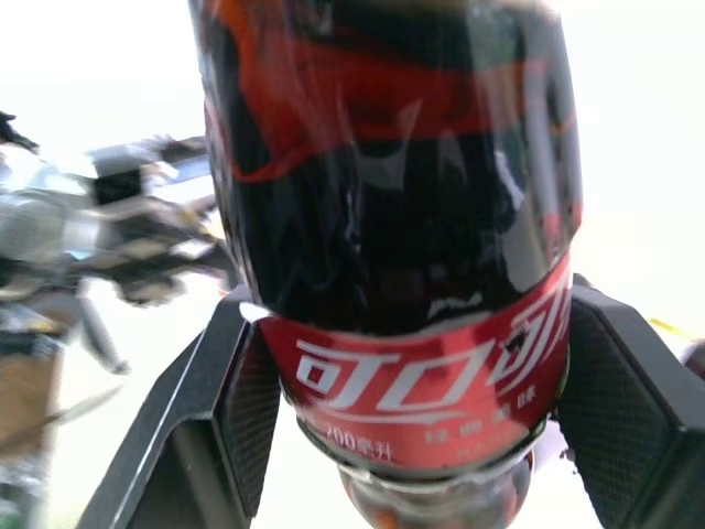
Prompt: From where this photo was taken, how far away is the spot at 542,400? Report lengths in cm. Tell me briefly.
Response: 6.8 cm, roughly.

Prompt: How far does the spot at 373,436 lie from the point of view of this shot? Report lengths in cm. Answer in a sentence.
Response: It's roughly 6.4 cm from the lens.

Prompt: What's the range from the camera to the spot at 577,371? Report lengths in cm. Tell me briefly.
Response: 7.1 cm from the camera.

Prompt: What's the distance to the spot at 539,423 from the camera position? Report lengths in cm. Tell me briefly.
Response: Looks like 7.0 cm.

